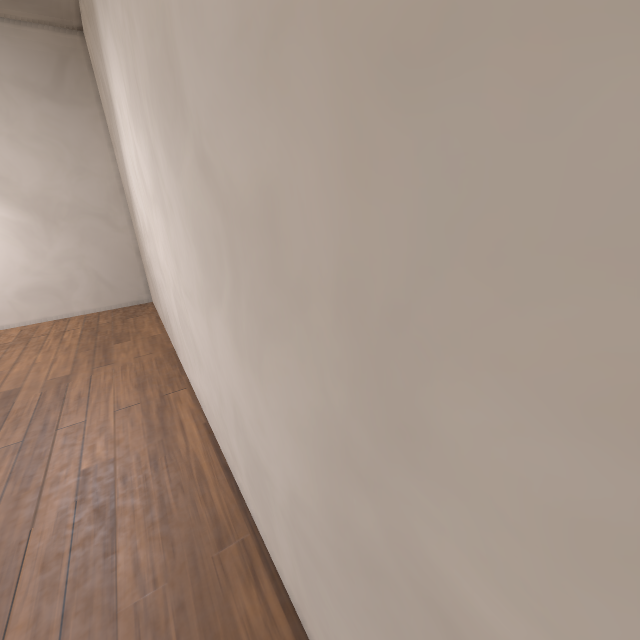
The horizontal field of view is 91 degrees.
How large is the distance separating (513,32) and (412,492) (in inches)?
12.62

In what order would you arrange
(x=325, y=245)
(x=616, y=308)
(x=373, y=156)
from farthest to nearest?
1. (x=325, y=245)
2. (x=373, y=156)
3. (x=616, y=308)

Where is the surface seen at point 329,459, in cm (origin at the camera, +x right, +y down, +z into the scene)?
(1.3, 19.0, 42.4)

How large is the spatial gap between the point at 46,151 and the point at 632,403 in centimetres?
423.4

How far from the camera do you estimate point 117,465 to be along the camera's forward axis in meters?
1.377

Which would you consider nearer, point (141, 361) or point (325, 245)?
point (325, 245)

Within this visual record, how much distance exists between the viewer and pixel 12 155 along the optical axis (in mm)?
2832

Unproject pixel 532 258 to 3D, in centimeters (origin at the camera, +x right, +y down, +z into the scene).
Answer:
(10.6, -3.1, 15.5)

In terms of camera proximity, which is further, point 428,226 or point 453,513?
point 453,513

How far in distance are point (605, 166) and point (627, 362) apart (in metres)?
0.082

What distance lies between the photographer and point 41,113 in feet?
9.371

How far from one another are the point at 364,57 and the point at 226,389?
0.902 m

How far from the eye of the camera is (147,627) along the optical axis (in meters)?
0.837

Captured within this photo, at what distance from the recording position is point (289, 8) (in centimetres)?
27.0

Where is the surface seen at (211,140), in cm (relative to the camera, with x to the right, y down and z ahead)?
(-18.4, -30.4, 52.8)

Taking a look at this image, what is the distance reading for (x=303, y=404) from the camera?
17.97 inches

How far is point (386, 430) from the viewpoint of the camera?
0.969ft

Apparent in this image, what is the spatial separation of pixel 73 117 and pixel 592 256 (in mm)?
4222

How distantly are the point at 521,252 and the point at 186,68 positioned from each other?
2.171 feet

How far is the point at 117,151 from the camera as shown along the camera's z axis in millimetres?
2756

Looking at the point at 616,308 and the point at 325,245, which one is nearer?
the point at 616,308

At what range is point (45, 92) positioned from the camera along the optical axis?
2.833 metres

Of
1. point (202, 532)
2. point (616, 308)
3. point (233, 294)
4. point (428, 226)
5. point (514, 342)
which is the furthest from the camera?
point (202, 532)
